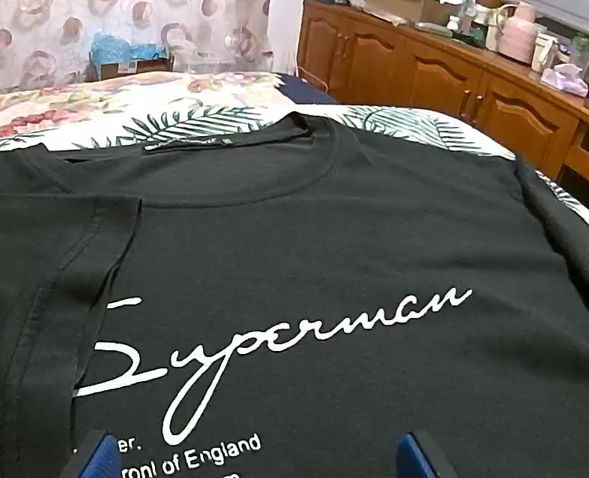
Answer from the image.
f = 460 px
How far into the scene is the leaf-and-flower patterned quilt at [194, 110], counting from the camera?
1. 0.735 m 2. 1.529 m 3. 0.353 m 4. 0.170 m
3. 0.353 m
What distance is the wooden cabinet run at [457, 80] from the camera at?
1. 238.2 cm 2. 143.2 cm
2. 143.2 cm
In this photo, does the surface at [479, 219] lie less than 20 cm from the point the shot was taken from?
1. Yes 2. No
2. No
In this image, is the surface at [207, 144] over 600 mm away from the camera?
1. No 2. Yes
1. No
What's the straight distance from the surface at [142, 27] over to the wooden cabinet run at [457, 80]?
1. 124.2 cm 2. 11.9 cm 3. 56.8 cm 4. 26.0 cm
1. 124.2 cm
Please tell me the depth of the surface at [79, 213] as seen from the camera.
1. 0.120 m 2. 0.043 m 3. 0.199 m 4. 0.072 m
3. 0.199 m
